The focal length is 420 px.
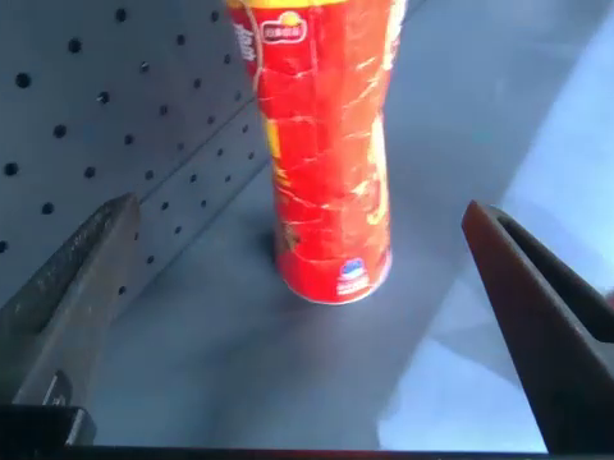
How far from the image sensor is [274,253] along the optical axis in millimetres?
265

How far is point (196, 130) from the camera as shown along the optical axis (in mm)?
231

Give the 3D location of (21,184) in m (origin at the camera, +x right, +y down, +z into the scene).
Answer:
(-0.116, -0.019, 0.159)

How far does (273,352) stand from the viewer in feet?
0.74

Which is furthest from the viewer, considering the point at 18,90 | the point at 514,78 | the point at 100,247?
the point at 514,78

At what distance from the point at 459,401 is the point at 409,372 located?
26 mm

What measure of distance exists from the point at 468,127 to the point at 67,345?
12.90 inches

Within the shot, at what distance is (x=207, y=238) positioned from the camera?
270mm

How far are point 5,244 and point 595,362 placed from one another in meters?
0.20

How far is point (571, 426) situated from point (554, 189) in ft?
0.79

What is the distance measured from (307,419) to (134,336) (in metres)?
0.11

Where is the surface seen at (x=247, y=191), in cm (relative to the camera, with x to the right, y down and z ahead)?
(-4.2, -2.7, 29.4)

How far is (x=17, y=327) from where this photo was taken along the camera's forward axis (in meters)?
0.07

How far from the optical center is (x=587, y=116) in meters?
0.34

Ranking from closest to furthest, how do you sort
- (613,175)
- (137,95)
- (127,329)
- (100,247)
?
(100,247)
(137,95)
(127,329)
(613,175)

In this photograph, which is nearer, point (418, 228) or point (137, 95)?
point (137, 95)

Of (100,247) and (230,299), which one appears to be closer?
(100,247)

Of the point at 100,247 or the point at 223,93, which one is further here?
the point at 223,93

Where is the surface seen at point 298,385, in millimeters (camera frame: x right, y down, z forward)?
(-5, 81, 216)

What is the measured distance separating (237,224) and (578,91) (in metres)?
0.29

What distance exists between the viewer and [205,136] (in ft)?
0.79

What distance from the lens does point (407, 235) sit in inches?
10.75

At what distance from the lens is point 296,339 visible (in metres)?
0.23
